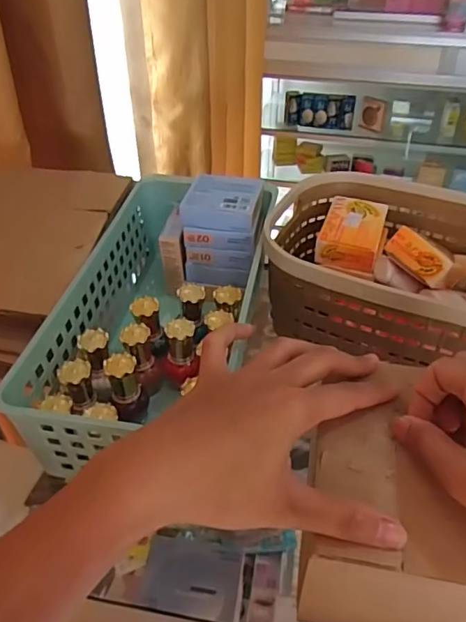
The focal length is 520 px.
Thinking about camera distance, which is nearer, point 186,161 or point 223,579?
point 223,579

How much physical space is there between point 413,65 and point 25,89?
1.288m

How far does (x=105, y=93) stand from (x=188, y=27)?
0.351 metres

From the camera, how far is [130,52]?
3.072 ft

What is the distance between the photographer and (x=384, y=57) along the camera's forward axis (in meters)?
1.547

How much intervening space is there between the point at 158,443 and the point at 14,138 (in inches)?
20.19

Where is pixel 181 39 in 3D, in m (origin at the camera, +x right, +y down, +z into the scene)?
(-0.091, -0.482, 0.916)

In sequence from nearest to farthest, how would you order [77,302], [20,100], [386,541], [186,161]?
1. [386,541]
2. [77,302]
3. [20,100]
4. [186,161]

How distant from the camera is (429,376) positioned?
0.922ft

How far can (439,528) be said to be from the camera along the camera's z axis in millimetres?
248

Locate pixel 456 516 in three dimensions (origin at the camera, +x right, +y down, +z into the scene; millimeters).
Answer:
(107, 99, 250)

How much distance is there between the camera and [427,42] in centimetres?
146.6

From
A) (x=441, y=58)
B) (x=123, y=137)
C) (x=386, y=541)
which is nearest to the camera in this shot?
(x=386, y=541)

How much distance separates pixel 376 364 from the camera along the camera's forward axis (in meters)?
0.321

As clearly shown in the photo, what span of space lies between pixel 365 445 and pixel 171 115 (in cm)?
87.6

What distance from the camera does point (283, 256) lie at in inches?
15.27

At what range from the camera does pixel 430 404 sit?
28.4 cm

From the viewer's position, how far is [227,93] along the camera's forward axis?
118.6cm

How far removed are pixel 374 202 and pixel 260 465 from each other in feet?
1.040

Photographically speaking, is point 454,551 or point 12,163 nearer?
point 454,551

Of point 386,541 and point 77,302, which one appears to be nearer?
point 386,541

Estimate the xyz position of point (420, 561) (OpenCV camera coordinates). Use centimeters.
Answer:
(8.6, 11.5, 23.8)

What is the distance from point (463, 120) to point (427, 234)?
1395 millimetres
